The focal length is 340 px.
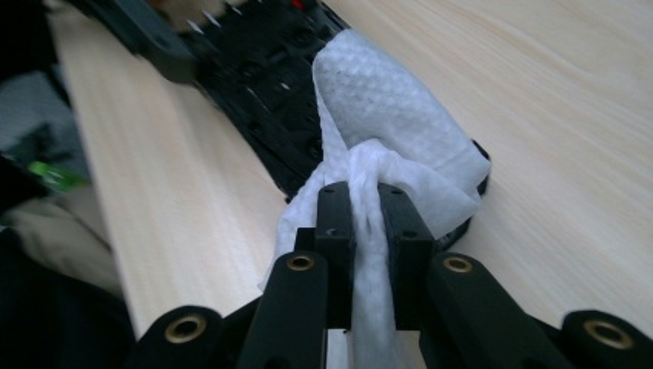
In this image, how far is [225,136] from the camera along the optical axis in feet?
0.571

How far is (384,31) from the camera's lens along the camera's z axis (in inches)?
7.53

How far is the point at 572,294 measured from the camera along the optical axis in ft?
0.375

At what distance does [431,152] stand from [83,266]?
282 millimetres

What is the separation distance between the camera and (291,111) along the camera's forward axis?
0.438 feet

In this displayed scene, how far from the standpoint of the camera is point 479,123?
0.152 m

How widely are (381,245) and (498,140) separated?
9.6cm

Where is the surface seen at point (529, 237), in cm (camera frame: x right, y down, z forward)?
(7.6, 2.0, 12.5)

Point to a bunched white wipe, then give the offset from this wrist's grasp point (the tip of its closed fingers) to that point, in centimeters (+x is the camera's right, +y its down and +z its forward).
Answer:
[385, 116], offset (1.0, -2.8, -0.7)

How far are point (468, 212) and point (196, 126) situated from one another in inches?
5.64

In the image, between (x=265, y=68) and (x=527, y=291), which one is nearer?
(x=527, y=291)

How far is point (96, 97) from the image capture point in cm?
20.6

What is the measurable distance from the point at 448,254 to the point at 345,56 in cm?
6.2

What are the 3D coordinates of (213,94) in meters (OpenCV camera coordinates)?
(-0.047, -0.038, 0.140)

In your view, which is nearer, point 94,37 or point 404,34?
point 404,34

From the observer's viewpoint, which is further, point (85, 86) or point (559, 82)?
point (85, 86)

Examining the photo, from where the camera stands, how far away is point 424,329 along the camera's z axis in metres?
0.068

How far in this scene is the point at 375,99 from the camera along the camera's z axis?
0.103m
